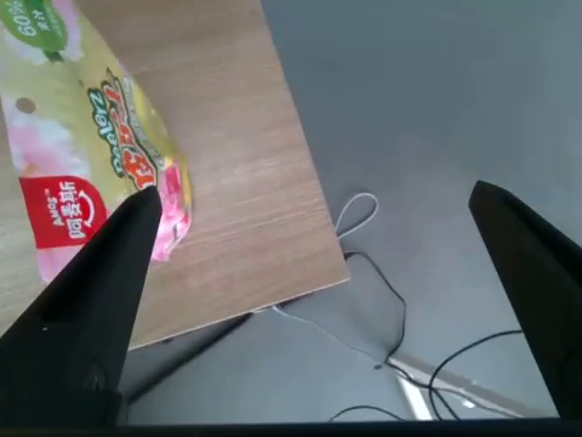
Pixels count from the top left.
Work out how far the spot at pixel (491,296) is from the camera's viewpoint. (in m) Approx. 1.267 meters
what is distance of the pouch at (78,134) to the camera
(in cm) Approx. 19.4 centimeters
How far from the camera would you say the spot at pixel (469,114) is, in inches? Approx. 52.9 inches
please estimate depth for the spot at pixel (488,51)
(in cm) Approx. 139.5 centimeters
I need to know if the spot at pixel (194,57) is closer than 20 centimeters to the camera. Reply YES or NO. NO
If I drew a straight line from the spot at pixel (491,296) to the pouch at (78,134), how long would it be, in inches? Approx. 52.7 inches
